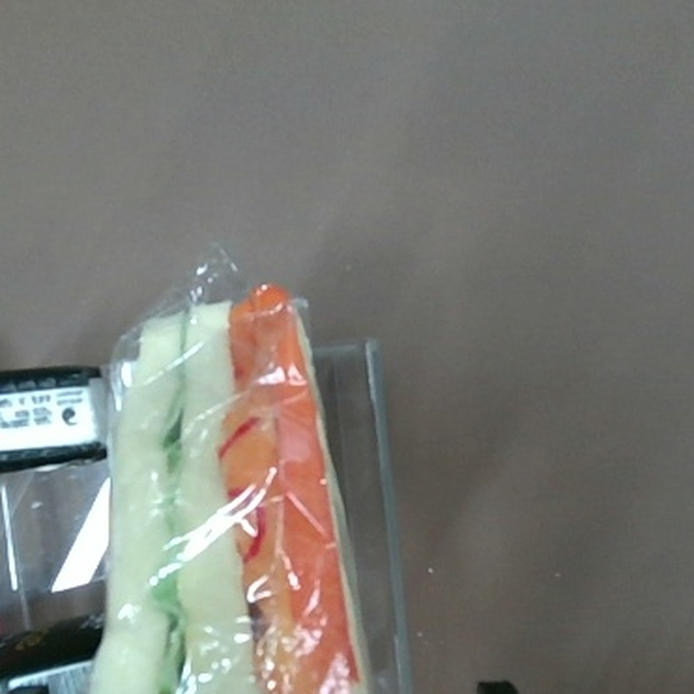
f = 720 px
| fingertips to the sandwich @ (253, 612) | 0.028 metres |
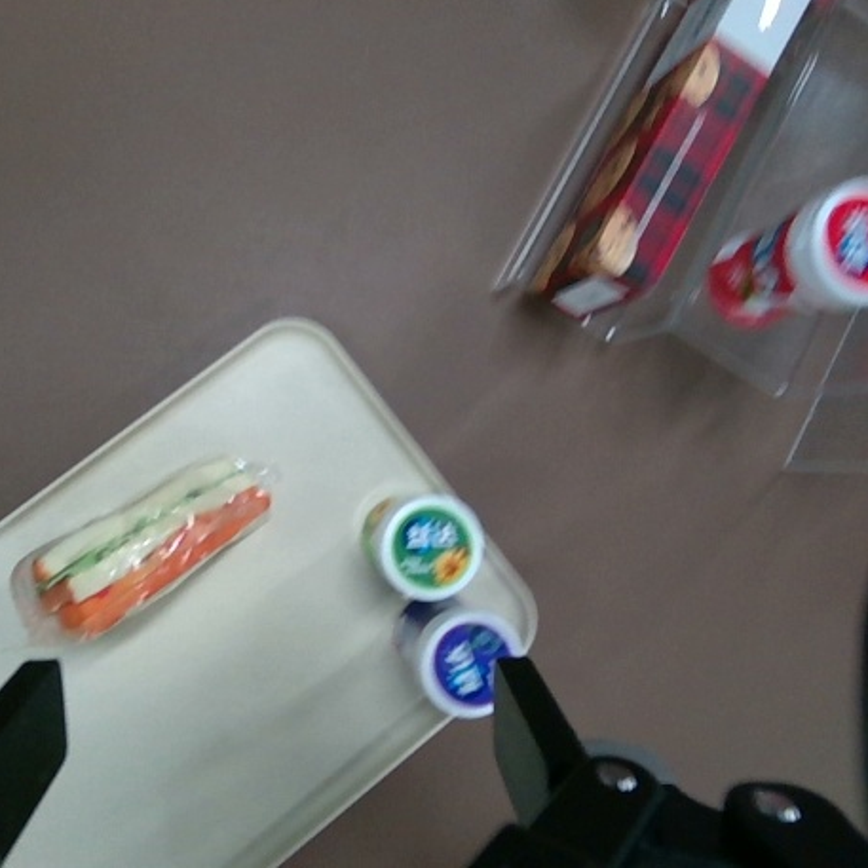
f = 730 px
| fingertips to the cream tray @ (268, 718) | 0.333 metres |
